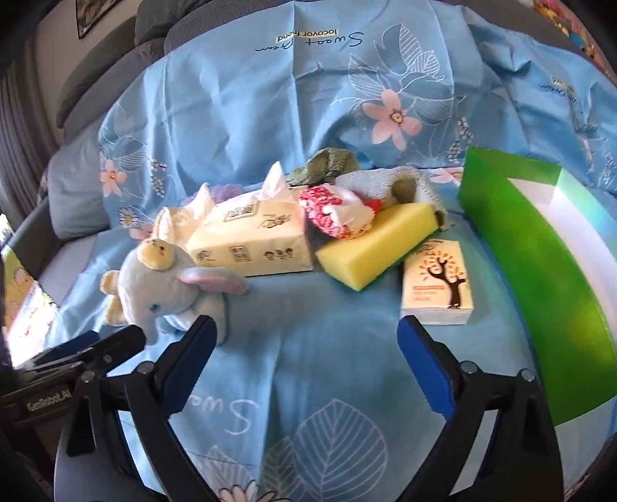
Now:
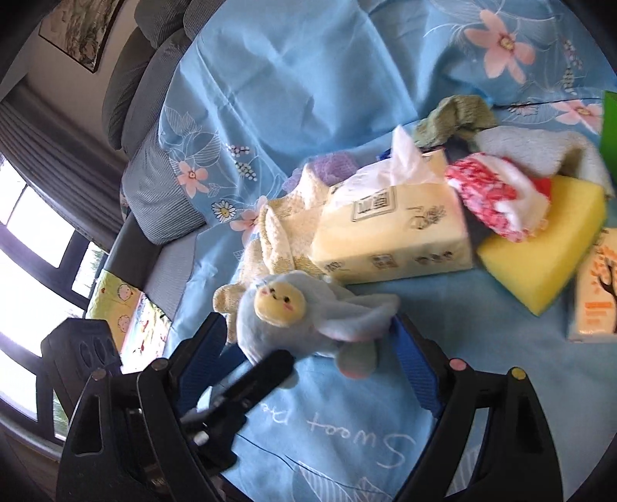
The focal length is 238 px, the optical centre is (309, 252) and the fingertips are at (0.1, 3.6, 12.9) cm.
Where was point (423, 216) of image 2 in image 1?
[274, 220]
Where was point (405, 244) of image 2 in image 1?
[256, 238]
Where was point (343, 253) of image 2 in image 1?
[211, 243]
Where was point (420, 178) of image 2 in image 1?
[280, 198]
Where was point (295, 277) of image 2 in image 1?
[171, 244]
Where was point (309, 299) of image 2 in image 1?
[177, 258]
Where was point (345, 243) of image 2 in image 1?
[214, 236]
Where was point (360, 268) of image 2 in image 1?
[222, 260]
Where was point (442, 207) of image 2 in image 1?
[289, 216]
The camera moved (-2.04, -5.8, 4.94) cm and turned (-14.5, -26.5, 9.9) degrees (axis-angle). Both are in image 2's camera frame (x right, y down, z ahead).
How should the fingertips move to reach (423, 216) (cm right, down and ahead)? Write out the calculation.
Match in image 1: (274, 220)
Lens distortion: small
Without the rotation = (274, 220) rotated by (14.5, 26.5, -9.9) degrees = (377, 149)
Shift in y = 149 - 216 = -67 px
Pixels from centre = 149 - 252 = -103 px
Depth = (focal length × move down - pixels from centre × move ahead) / shift = (238 × (-5.8) - (-103) × 4.94) / (-67) = (-1380.4 - (-508.82)) / (-67) = -871.58 / (-67) = 13.0 cm
Right of the camera ≈ 6.9 cm
Down from the camera ≈ -2.1 cm
From the fingertips = (right, down, depth) - fingertips = (6.9, -2.1, 13.0) - (0.1, 3.6, 12.9) = (6.8, -5.7, 0.1) cm
Would closing now pinch that exact spot? no
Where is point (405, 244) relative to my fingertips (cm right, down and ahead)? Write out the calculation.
Match in image 1: (256, 238)
Lens distortion: small
Without the rotation = (256, 238) rotated by (14.5, 26.5, -9.9) degrees = (361, 174)
Shift in y = 174 - 244 = -70 px
Pixels from centre = 174 - 252 = -78 px
Depth = (focal length × move down - pixels from centre × move ahead) / shift = (238 × (-5.8) - (-78) × 4.94) / (-70) = (-1380.4 - (-385.32)) / (-70) = -995.08 / (-70) = 14.2 cm
Right of the camera ≈ 6.1 cm
Down from the camera ≈ -0.5 cm
From the fingertips = (right, down, depth) - fingertips = (6.1, -0.5, 14.2) - (0.1, 3.6, 12.9) = (6.0, -4.1, 1.3) cm
Would closing now pinch that exact spot? no
